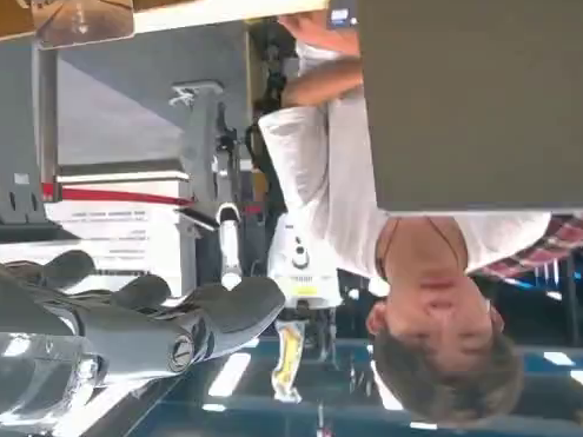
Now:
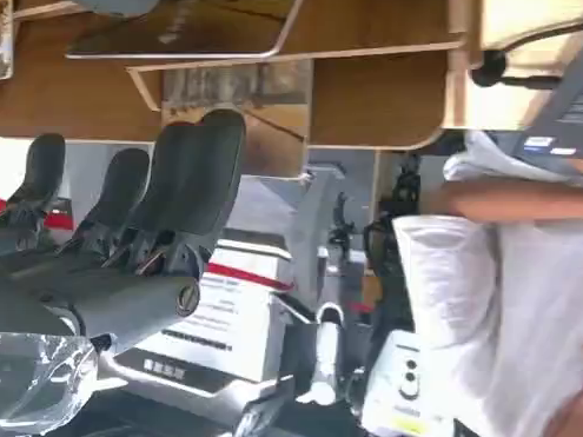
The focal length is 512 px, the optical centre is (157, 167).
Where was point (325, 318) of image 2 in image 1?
[224, 218]
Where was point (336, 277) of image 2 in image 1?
[227, 179]
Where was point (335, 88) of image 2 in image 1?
out of view
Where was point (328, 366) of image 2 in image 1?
[232, 259]
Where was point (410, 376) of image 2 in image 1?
[300, 249]
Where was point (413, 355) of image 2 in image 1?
[300, 231]
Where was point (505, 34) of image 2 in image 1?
out of view
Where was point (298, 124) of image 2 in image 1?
out of view
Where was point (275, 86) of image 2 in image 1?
out of view
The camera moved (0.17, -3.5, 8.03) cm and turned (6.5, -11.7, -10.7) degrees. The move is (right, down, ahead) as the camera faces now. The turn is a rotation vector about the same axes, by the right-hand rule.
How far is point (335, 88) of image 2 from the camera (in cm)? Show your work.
Same point in image 1: out of view, so can't triangulate
Depth ≈ 16.5 cm
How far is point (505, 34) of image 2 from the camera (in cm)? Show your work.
Same point in image 1: out of view, so can't triangulate
Depth ≈ 32.1 cm
